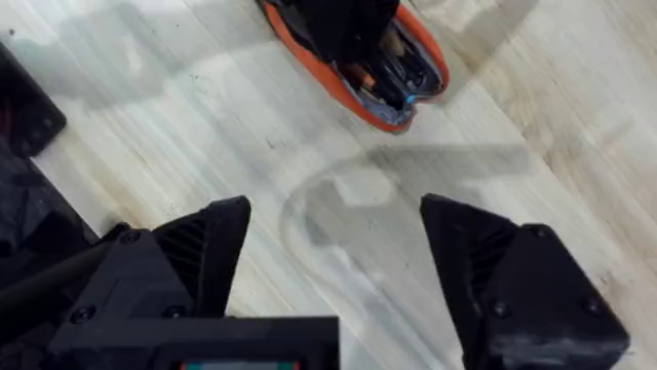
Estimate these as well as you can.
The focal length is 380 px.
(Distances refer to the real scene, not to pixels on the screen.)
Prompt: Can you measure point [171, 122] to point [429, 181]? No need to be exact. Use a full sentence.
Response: The direct distance between point [171, 122] and point [429, 181] works out to 30 centimetres.

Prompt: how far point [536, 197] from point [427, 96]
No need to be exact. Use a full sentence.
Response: The straight-line distance between point [536, 197] and point [427, 96] is 16 centimetres.

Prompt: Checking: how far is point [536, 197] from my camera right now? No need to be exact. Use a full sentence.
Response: Measured from the camera, point [536, 197] is 40 centimetres away.

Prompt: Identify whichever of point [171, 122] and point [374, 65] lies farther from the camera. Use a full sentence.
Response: Between point [171, 122] and point [374, 65], the more distant from the lens is point [171, 122].

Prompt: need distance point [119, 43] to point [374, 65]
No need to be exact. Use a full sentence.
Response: Taking depth into account, point [119, 43] and point [374, 65] are 29 centimetres apart.

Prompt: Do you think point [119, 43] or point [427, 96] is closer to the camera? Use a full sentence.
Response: Weighing point [119, 43] against point [427, 96] for camera distance, the nearer is point [427, 96].

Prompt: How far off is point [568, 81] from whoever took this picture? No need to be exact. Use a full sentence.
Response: The distance between the lens and point [568, 81] is 38 centimetres.

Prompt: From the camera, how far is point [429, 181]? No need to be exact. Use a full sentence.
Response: Relative to the camera, point [429, 181] sits at a depth of 41 centimetres.

